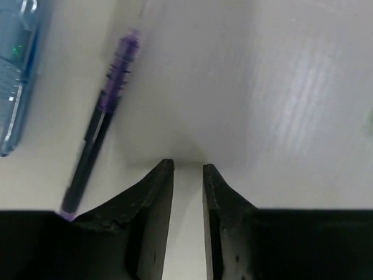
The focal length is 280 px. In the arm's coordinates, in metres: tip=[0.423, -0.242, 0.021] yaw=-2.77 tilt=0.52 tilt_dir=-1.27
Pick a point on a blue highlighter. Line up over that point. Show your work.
Blue highlighter: at (4, 62)
Going straight down, the gripper lands at: (186, 166)
Gap right in the picture ≈ -0.074 m
Gap up in the picture ≈ 0.056 m
Picture right, in the arm's axes = (cos(yaw), sin(yaw)) = (cos(-2.77), sin(-2.77)) = (-0.932, -0.363)
Picture up, in the arm's axes = (-sin(yaw), cos(yaw)) = (0.363, -0.932)
Move = gap right × picture right + gap up × picture up = -0.074 × (-0.932, -0.363) + 0.056 × (0.363, -0.932) = (0.089, -0.025) m
Target = tip + move = (0.423, -0.242) + (0.089, -0.025) = (0.512, -0.267) m
Length of the move = √(0.089² + (-0.025)²) = 0.092 m
Already lined up (within 0.02 m)? 0.092 ≥ 0.02, so no
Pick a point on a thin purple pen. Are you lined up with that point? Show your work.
Thin purple pen: at (102, 119)
Going straight down, the gripper lands at: (186, 166)
Gap right in the picture ≈ -0.041 m
Gap up in the picture ≈ 0.028 m
Picture right, in the arm's axes = (cos(yaw), sin(yaw)) = (cos(-2.77), sin(-2.77)) = (-0.932, -0.363)
Picture up, in the arm's axes = (-sin(yaw), cos(yaw)) = (0.363, -0.932)
Move = gap right × picture right + gap up × picture up = -0.041 × (-0.932, -0.363) + 0.028 × (0.363, -0.932) = (0.048, -0.011) m
Target = tip + move = (0.423, -0.242) + (0.048, -0.011) = (0.471, -0.253) m
Length of the move = √(0.048² + (-0.011)²) = 0.049 m
Lined up (within 0.02 m)? 0.049 ≥ 0.02, so no
